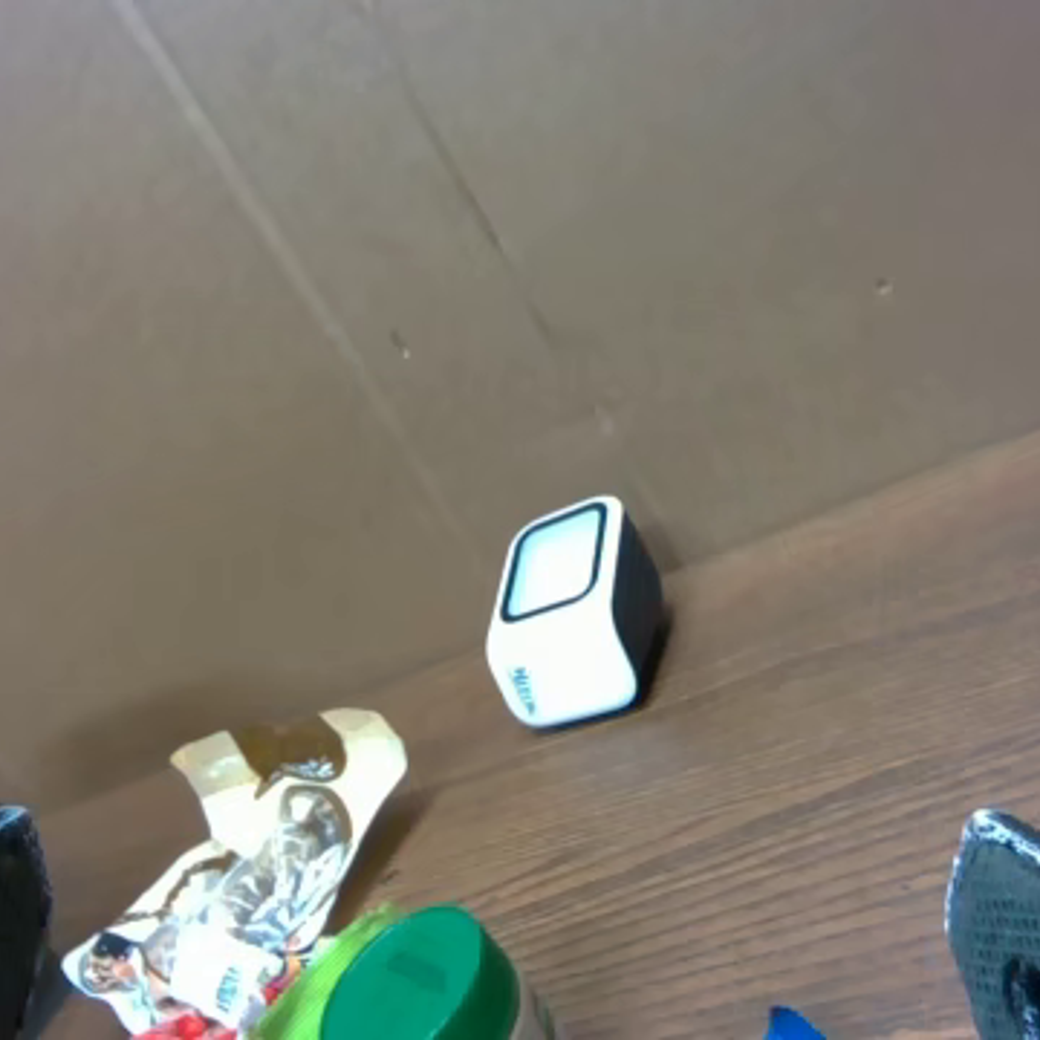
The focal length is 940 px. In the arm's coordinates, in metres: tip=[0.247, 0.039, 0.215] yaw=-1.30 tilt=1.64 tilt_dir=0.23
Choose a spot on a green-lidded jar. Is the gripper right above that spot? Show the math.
Green-lidded jar: pixel (429, 986)
Where the gripper would land: below the picture
Offset right in the picture: about -0.116 m
Offset up in the picture: about 0.157 m
Picture right, in the arm's axes = (cos(yaw), sin(yaw)) = (cos(-1.30), sin(-1.30)) = (0.267, -0.964)
Picture up, in the arm's axes = (-sin(yaw), cos(yaw)) = (0.964, 0.267)
Move = offset right * picture right + offset up * picture up = -0.116 * (0.267, -0.964) + 0.157 * (0.964, 0.267) = (0.120, 0.154) m
New position = tip + move = (0.247, 0.039) + (0.120, 0.154) = (0.367, 0.193) m
Length of the move = sqrt(0.120^2 + 0.154^2) = 0.195 m
Lined up (within 0.02 m)? 0.195 >= 0.02, so no
